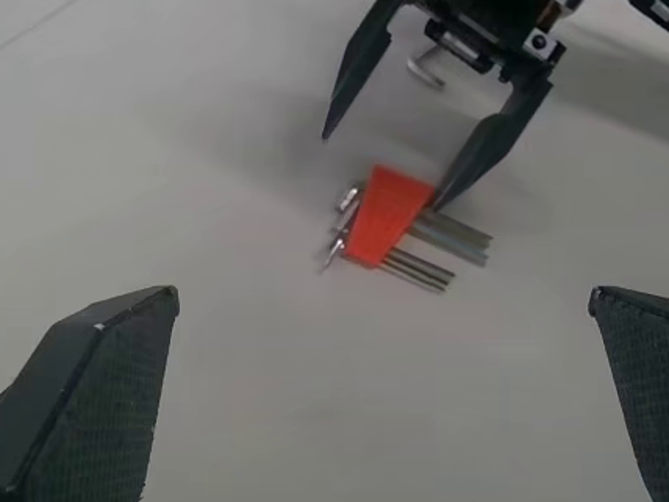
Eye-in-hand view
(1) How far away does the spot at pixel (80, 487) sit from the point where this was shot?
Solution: 66 millimeters.
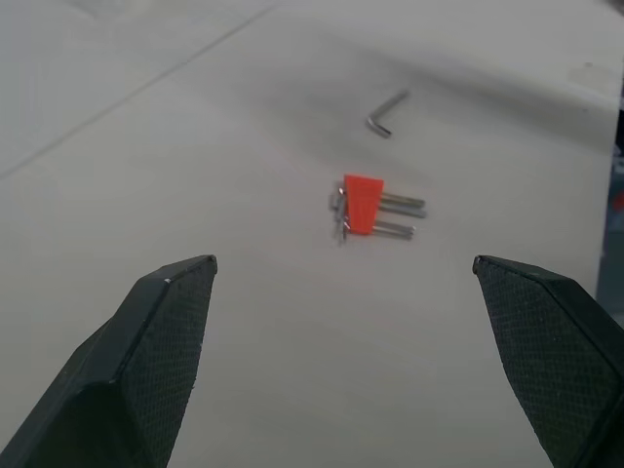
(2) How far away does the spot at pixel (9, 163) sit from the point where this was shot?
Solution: 272 millimeters.
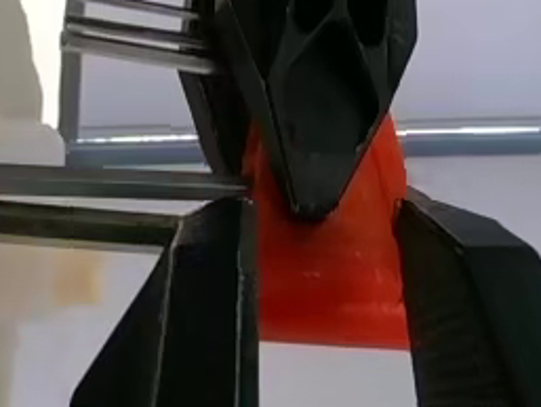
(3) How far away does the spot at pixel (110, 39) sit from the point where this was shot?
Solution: 115 millimeters.
